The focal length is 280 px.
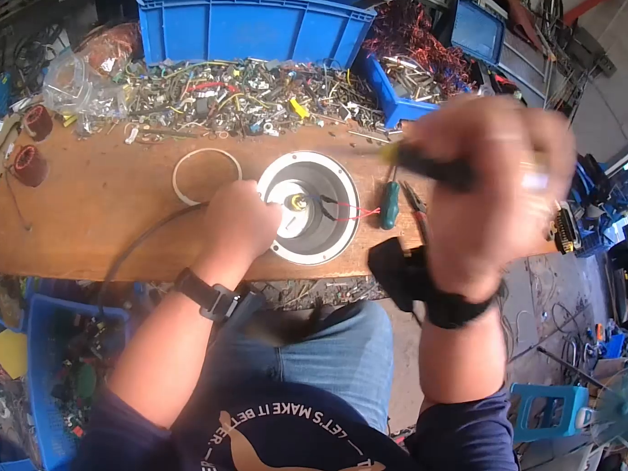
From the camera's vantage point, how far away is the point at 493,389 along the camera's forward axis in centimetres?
20.5

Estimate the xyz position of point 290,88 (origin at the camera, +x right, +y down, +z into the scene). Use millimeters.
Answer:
(-44, -289, 493)

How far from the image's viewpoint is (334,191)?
38.0 cm

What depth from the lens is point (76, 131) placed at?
1.132 ft

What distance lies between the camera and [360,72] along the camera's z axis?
1.822ft

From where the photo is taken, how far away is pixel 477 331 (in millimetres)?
181

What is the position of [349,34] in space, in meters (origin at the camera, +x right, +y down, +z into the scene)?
(0.079, -0.424, 0.476)

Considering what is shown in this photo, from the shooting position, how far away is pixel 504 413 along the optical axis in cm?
18.8

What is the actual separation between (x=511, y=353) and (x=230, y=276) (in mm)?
1806

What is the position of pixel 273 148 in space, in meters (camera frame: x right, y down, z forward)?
(-0.069, -0.150, 0.461)

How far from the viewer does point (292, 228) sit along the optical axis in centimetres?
41.0

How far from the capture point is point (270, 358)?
0.491 meters

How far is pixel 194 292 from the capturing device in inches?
9.47
